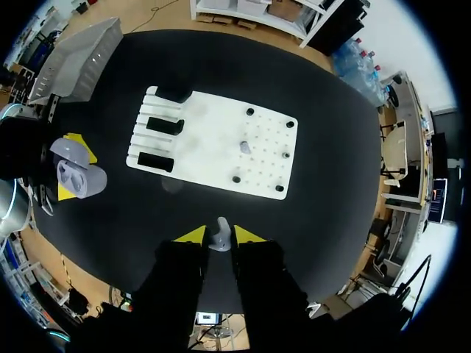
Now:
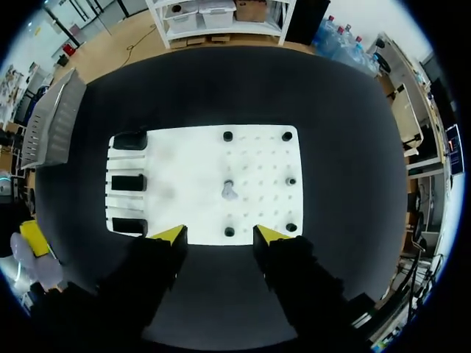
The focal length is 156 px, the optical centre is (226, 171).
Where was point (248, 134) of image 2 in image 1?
[264, 115]
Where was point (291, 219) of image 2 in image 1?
[280, 182]
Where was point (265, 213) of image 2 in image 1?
[263, 173]
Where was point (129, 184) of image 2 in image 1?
[164, 127]
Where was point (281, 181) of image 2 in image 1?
[279, 153]
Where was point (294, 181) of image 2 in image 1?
[287, 155]
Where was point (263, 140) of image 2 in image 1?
[273, 121]
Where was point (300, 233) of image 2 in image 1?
[284, 196]
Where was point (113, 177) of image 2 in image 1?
[151, 118]
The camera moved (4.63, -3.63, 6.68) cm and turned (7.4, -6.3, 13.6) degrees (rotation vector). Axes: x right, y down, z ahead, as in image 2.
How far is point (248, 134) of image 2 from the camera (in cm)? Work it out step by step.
Match in image 1: (264, 115)
Lens distortion: small
Corrected for the turn = (264, 115) rotated by (-7.4, 6.3, -13.6) degrees = (269, 126)
Shift in x = 269 - 248 = 21 px
Pixels from centre = 269 - 226 = 43 px
Depth = (focal length · move right - pixels from centre · move ahead) / shift = (156 · 4.63 - 43 · 6.68) / 21 = (722.28 - 287.24) / 21 = 435.04 / 21 = 20.7 cm
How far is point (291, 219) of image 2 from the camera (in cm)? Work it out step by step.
Match in image 1: (280, 182)
Lens distortion: too large to triangulate
Estimated depth ≈ 18.6 cm
